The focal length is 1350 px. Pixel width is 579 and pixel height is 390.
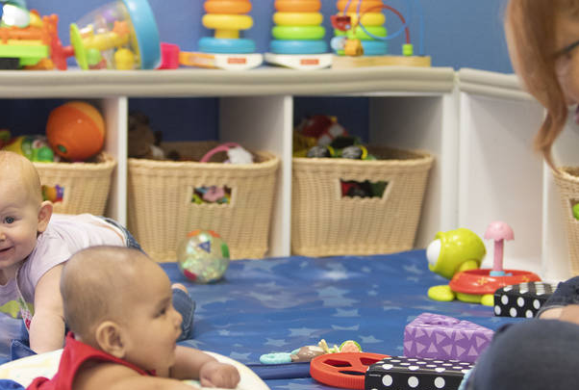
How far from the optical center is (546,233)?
10.1 ft

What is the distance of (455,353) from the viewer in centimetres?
215

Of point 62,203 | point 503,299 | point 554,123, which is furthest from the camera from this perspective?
point 62,203

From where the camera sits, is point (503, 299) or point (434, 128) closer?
point (503, 299)

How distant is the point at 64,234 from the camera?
2.18 meters

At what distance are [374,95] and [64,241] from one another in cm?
150

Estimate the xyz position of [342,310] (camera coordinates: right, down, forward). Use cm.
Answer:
(10, 23, 265)

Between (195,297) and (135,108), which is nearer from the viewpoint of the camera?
(195,297)

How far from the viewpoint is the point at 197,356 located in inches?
67.3

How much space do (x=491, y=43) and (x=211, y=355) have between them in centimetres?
239

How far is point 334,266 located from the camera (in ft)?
10.3

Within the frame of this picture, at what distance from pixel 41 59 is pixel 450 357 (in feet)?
4.86

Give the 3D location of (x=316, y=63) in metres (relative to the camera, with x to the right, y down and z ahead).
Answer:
(0.07, -0.34, 3.48)

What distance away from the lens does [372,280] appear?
3008 mm

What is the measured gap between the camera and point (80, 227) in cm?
222

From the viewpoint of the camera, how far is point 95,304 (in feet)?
5.22

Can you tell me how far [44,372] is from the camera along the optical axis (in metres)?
1.82

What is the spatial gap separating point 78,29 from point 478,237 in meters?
1.09

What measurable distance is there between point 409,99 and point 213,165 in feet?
2.21

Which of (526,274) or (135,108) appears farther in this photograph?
(135,108)

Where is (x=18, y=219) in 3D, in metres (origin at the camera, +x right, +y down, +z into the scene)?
(-0.42, 0.04, 2.10)

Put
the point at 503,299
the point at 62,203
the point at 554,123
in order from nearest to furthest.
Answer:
the point at 554,123
the point at 503,299
the point at 62,203

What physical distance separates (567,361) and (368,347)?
3.24 ft
